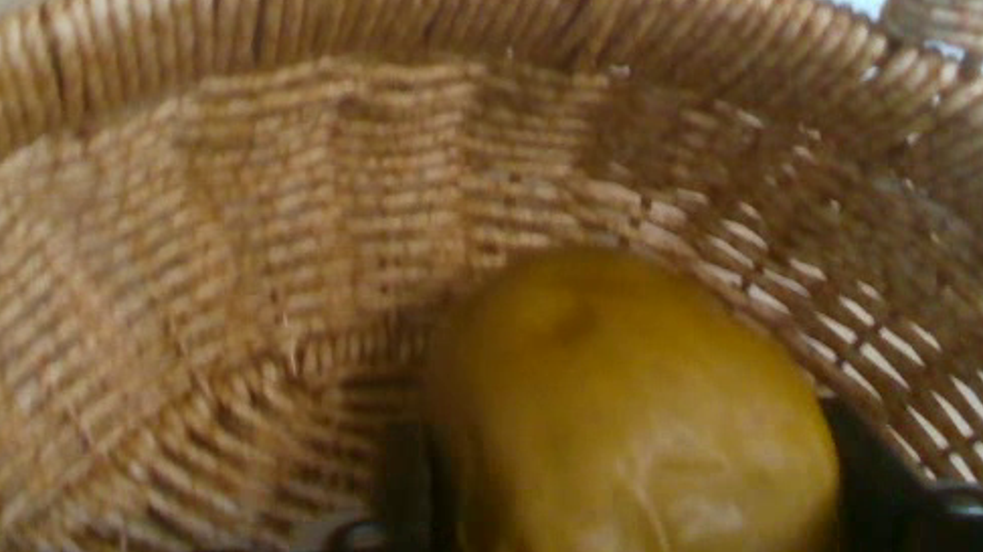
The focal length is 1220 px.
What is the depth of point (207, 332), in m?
0.211
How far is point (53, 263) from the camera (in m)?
0.192
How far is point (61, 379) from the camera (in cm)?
20.0
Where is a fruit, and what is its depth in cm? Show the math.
Position in the image: (630, 445)
Edge pixels: (388, 461), (834, 445)
Size in pixels = √((834 - 388)² + (461 - 445)²) = 446 px
Physical size ≈ 5.8 cm
Distance from the camera = focal length · physical size / size in pixels = 1220 · 5.8 / 446 = 15.9 cm
